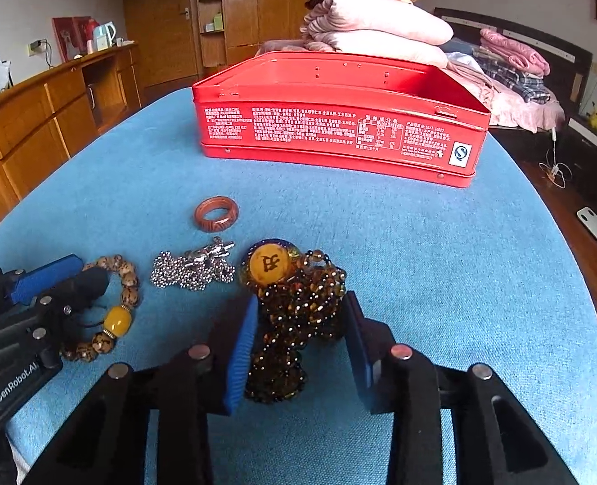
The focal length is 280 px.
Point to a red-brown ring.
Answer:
(217, 212)

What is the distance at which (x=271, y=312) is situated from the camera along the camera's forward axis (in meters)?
0.114

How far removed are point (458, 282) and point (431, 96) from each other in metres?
0.303

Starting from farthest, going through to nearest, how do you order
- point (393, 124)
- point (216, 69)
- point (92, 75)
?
point (216, 69) > point (92, 75) > point (393, 124)

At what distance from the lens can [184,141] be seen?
0.270 meters

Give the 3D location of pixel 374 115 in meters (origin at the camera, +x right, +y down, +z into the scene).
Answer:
(0.055, -0.091, 0.178)

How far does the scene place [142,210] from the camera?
186 mm

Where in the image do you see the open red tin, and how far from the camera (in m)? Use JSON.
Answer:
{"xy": [335, 128], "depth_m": 0.194}

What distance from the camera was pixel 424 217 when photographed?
0.173 meters

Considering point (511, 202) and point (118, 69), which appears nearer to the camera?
point (511, 202)

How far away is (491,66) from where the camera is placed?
1.135 metres

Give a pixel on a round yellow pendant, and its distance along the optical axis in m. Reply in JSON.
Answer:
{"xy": [270, 264], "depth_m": 0.137}

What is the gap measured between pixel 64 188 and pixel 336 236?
11.76 inches

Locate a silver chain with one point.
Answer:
(192, 273)

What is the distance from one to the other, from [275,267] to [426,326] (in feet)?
0.260

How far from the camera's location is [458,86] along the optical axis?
22.2cm

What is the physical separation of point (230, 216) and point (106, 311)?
0.311 ft

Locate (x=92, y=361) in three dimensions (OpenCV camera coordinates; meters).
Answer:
(-0.105, 0.061, 0.102)

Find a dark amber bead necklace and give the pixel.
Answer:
(294, 317)

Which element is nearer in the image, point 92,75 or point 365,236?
point 365,236

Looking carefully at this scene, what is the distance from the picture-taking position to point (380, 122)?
18.1cm

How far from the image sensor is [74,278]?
0.114m
